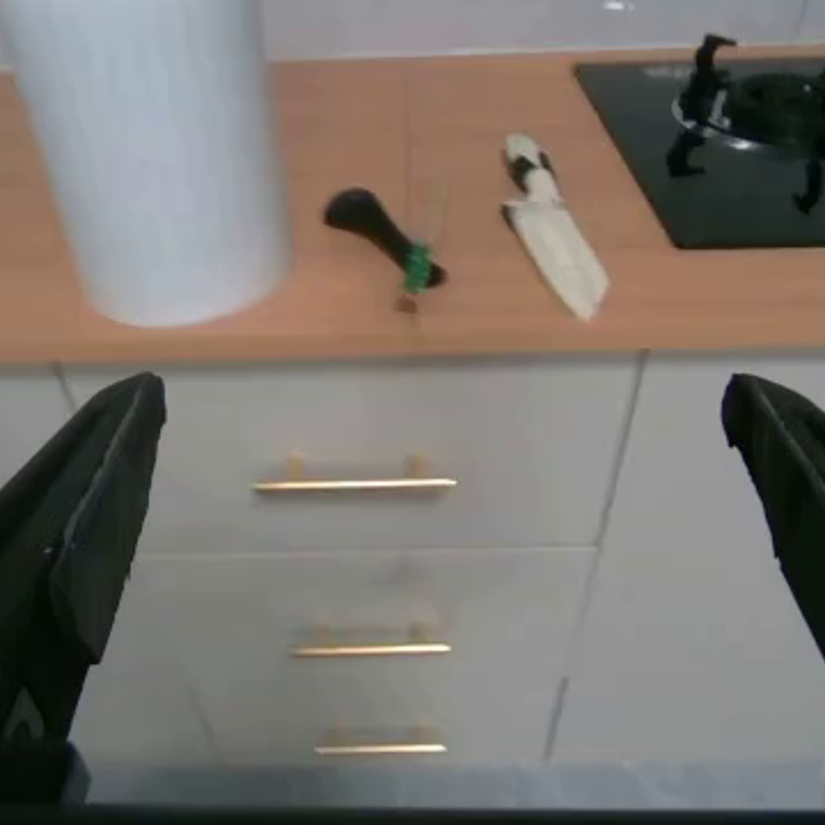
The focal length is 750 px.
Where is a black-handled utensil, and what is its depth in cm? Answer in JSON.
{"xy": [379, 230], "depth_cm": 54.3}
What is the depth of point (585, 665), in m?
0.765
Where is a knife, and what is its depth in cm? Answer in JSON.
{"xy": [555, 228], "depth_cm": 54.0}
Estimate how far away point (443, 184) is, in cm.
62.5
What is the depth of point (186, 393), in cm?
52.9
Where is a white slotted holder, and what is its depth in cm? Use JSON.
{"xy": [145, 150], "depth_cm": 42.0}
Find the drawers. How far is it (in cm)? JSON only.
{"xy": [351, 562], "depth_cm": 65.4}
